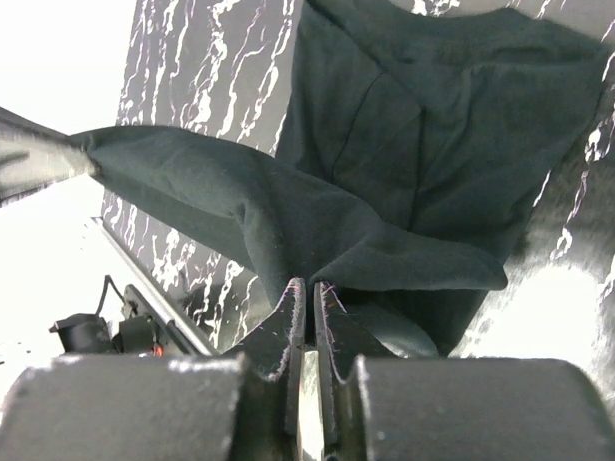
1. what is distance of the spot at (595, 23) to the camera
25.7 cm
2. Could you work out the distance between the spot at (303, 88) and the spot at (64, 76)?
46.6 cm
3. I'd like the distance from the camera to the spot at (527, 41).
28.3 cm
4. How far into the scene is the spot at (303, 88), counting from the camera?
40.7 cm
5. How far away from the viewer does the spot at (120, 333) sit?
59.6 cm
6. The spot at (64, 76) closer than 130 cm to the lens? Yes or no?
Yes
